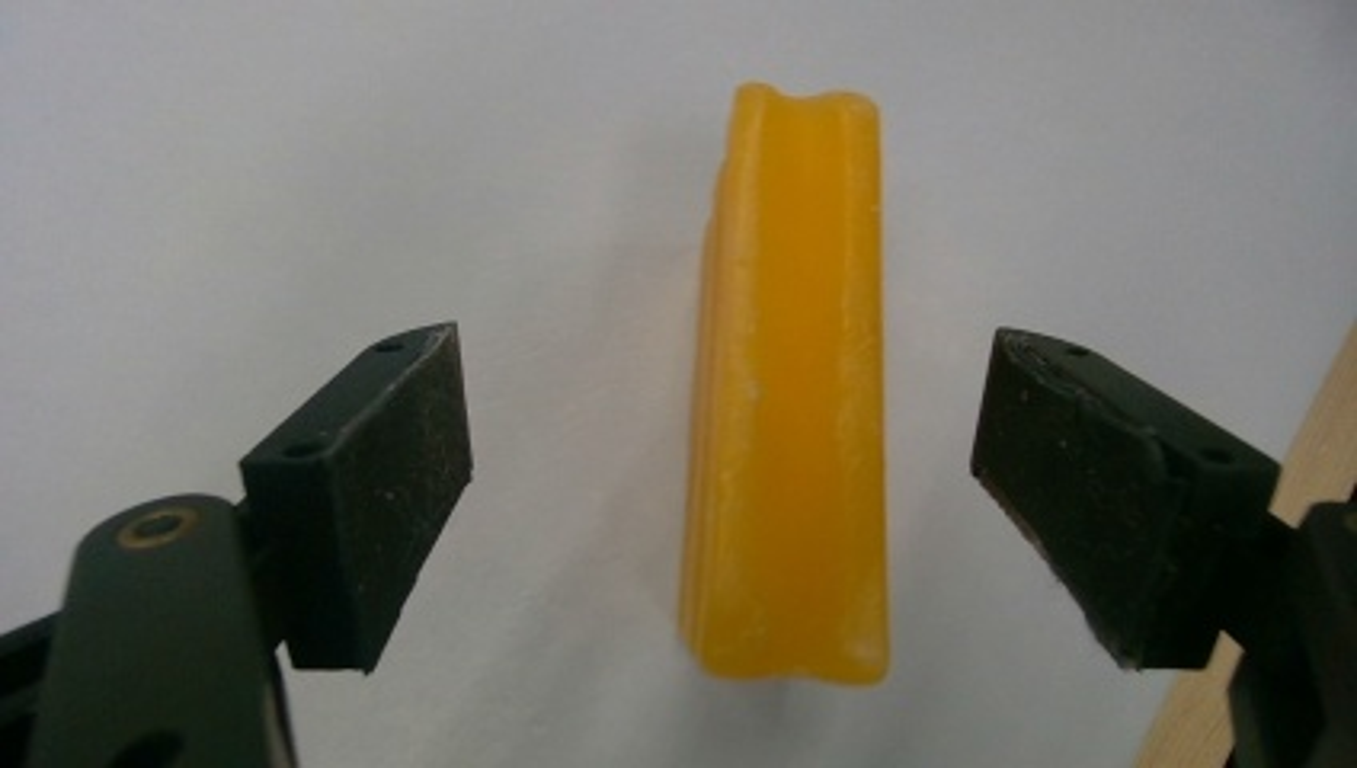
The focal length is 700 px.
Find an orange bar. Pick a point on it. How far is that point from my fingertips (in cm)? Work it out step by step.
Where the fingertips would meet: pixel (740, 396), depth ≈ 11.2 cm
Orange bar: pixel (785, 548), depth ≈ 11.9 cm
Ahead = object depth − fingertip depth = 11.9 − 11.2 = 0.7 cm
Right of the fingertips ≈ 0.8 cm
Down from the fingertips ≈ 2.6 cm
Straight-line distance = √(ahead² + right² + down²) = √(0.7² + 0.8² + 2.6²) = 2.8 cm
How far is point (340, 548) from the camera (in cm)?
7.2
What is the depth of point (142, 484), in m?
0.174
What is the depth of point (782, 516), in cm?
12.0
